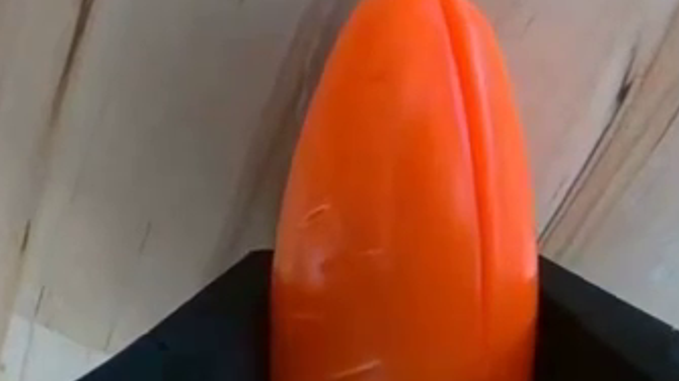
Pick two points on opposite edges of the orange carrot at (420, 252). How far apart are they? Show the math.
Actual size ~ 3.4 cm
Opposite edges: (276, 252), (536, 252)
Size in pixels = 536 - 276 = 260 px
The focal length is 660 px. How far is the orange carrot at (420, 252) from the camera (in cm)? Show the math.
Distance = focal length * actual size / size in pixels = 660 * 3.4 / 260 = 8.6 cm
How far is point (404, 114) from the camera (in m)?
0.08
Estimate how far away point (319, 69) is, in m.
0.11
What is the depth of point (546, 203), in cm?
11.0
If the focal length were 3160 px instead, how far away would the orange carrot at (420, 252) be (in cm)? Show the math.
Distance = focal length * actual size / size in pixels = 3160 * 3.4 / 260 = 41.3 cm
